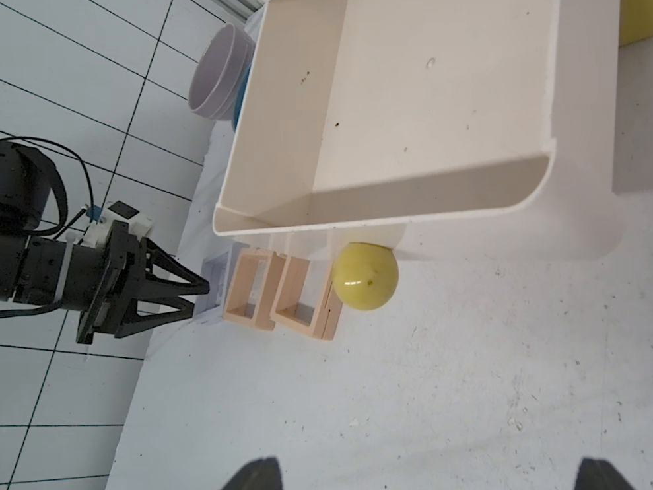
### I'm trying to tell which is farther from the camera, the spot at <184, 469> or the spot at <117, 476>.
spot at <117, 476>

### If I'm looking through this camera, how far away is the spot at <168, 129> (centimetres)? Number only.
72.1

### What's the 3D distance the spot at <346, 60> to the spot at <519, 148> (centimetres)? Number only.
14.9

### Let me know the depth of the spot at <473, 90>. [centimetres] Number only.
19.3

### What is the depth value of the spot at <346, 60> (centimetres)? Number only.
28.2

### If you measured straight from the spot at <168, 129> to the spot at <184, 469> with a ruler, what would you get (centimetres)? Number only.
44.3

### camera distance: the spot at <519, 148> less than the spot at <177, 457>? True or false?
True.

